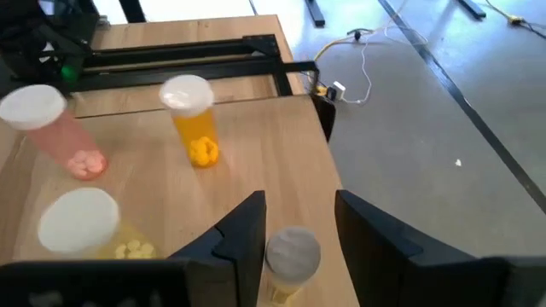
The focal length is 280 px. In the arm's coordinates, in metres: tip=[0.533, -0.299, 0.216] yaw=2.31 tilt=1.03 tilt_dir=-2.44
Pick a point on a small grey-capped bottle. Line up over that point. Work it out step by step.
Small grey-capped bottle: at (293, 255)
Going straight down, the gripper lands at: (290, 255)
Offset right in the picture ≈ -0.006 m
Offset up in the picture ≈ -0.022 m
Picture right, in the arm's axes = (cos(yaw), sin(yaw)) = (cos(2.31), sin(2.31)) = (-0.674, 0.739)
Picture up, in the arm's axes = (-sin(yaw), cos(yaw)) = (-0.739, -0.674)
Move = offset right * picture right + offset up * picture up = -0.006 * (-0.674, 0.739) + (-0.022) * (-0.739, -0.674) = (0.020, 0.010) m
New position = tip + move = (0.533, -0.299) + (0.020, 0.010) = (0.553, -0.289) m
Distance to move = sqrt(0.020^2 + 0.010^2) = 0.022 m
Lined up before the move (within 0.02 m)? 0.022 >= 0.02, so no
